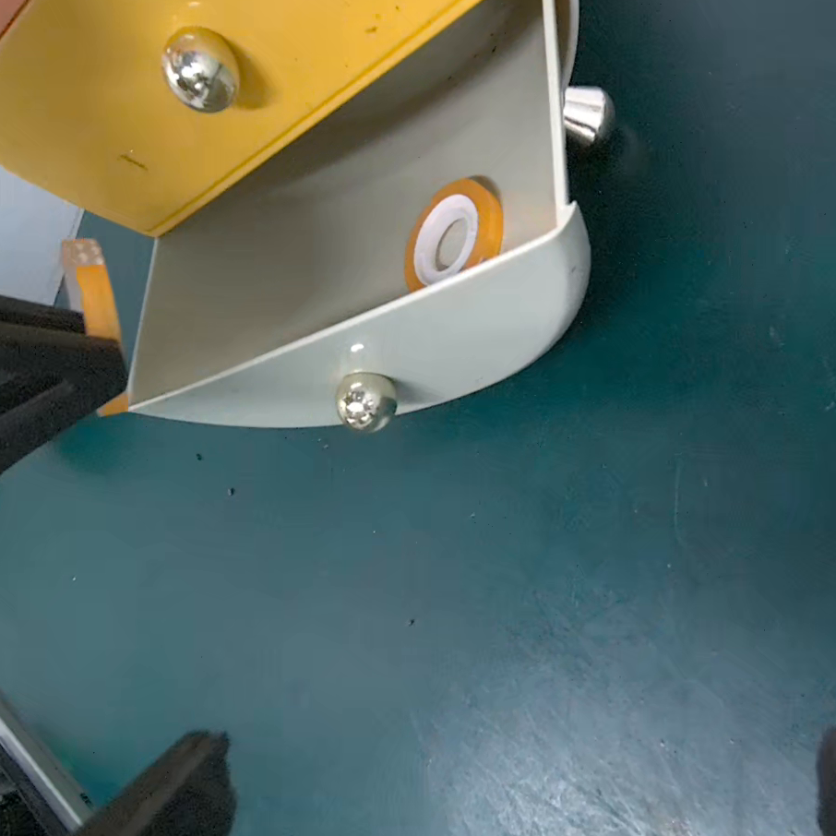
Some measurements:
Prompt: Tell me the width of the silver knob seen at (204, 75) in the real world.
Response: I'd say 0.023 metres.

Prompt: Tell me how far into the scene the silver knob seen at (204, 75) sits, measured from the camera.
Response: The depth is 0.198 metres.

